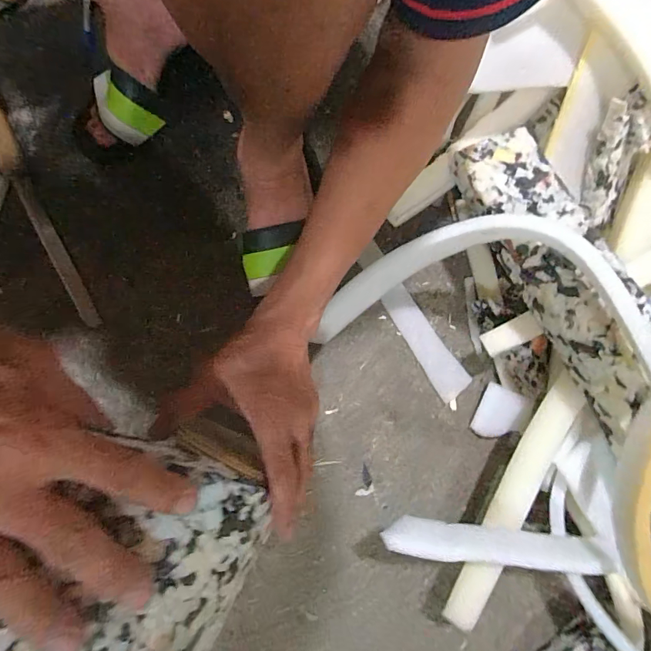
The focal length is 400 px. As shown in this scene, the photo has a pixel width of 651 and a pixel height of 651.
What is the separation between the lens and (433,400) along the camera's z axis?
449 millimetres

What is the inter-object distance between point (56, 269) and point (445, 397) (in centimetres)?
47.8

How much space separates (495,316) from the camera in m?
0.429

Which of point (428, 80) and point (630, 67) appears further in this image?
point (630, 67)

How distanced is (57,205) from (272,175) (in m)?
0.298

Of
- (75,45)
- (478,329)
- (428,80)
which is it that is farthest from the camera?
(75,45)

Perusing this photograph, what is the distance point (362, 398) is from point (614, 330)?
242mm

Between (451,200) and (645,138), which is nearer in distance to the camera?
(645,138)

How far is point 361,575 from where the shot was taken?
406 millimetres

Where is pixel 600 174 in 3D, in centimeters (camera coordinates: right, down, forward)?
(27.8, -15.2, 40.8)

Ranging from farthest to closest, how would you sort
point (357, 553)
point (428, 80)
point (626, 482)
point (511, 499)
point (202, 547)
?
point (357, 553)
point (511, 499)
point (626, 482)
point (428, 80)
point (202, 547)

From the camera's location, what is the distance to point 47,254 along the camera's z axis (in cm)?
48.5

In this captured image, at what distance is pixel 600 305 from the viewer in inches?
13.27

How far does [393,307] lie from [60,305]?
390 mm

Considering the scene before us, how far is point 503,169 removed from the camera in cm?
38.6

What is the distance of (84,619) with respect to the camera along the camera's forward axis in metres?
0.193

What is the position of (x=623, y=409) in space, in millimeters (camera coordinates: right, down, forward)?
(237, 67, 321)

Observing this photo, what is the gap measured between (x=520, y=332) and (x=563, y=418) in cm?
8.6

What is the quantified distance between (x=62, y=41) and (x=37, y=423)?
26.14 inches

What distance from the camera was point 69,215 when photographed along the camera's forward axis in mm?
503

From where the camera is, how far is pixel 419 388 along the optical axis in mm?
452

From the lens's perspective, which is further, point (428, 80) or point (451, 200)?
point (451, 200)

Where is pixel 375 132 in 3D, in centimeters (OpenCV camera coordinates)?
(3.5, -13.4, 27.9)
